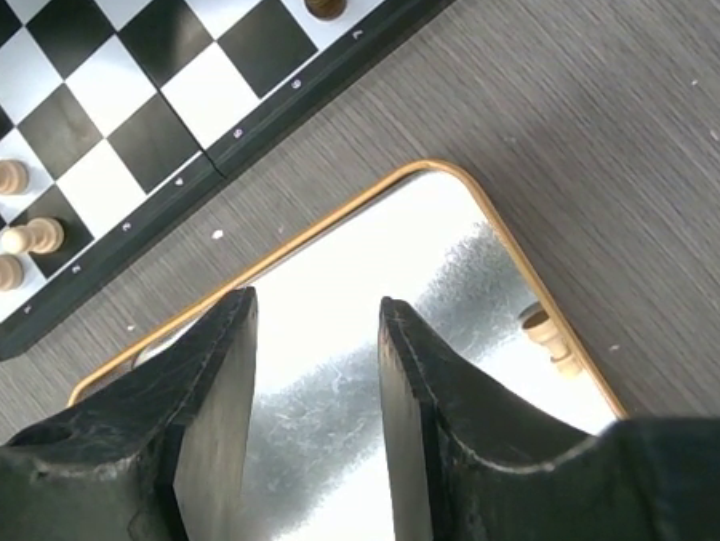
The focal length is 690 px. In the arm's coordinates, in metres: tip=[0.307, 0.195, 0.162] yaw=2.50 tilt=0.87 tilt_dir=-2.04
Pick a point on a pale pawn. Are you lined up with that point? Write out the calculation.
Pale pawn: at (0, 272)
Spot straight below the gripper: (388, 261)
Offset right in the image ≈ -0.171 m
Offset up in the image ≈ -0.007 m
Image right, in the arm's axes = (cos(yaw), sin(yaw)) = (cos(2.50), sin(2.50)) = (-0.801, 0.598)
Image up, in the arm's axes = (-sin(yaw), cos(yaw)) = (-0.598, -0.801)
Move = offset right × image right + offset up × image up = -0.171 × (-0.801, 0.598) + (-0.007) × (-0.598, -0.801) = (0.141, -0.097) m
Goal = tip + move = (0.307, 0.195) + (0.141, -0.097) = (0.448, 0.098) m
Length of the move = √(0.141² + (-0.097)²) = 0.171 m
Lined up (within 0.02 m)? 0.171 ≥ 0.02, so no
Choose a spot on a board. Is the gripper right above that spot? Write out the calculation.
Board: at (141, 53)
Spot straight below the gripper: (388, 261)
Offset right in the image ≈ -0.104 m
Offset up in the image ≈ 0.088 m
Image right, in the arm's axes = (cos(yaw), sin(yaw)) = (cos(2.50), sin(2.50)) = (-0.801, 0.598)
Image up, in the arm's axes = (-sin(yaw), cos(yaw)) = (-0.598, -0.801)
Move = offset right × image right + offset up × image up = -0.104 × (-0.801, 0.598) + 0.088 × (-0.598, -0.801) = (0.031, -0.133) m
Goal = tip + move = (0.307, 0.195) + (0.031, -0.133) = (0.338, 0.062) m
Length of the move = √(0.031² + (-0.133)²) = 0.137 m
Lined up (within 0.02 m)? 0.137 ≥ 0.02, so no
